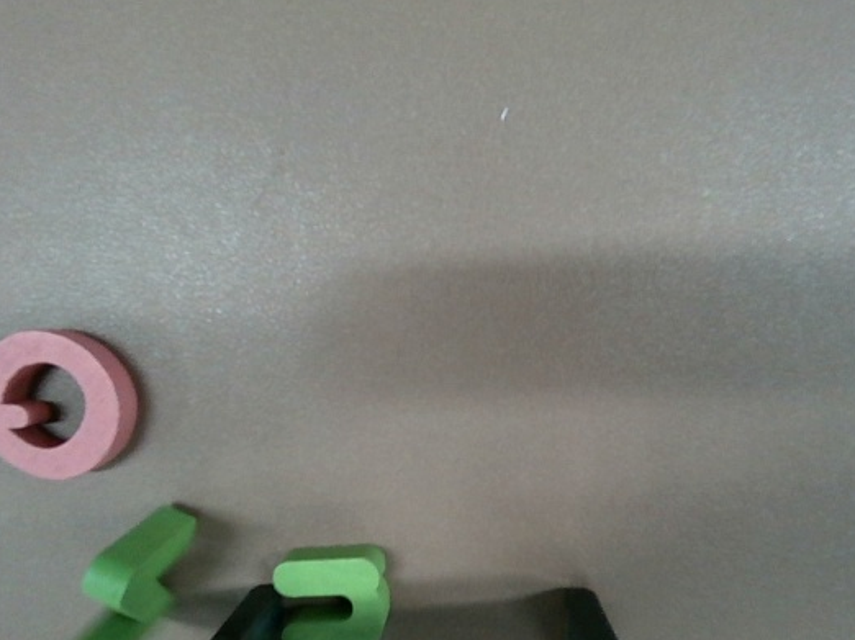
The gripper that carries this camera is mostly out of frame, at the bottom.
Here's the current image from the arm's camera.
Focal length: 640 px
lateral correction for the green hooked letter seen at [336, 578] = Left.
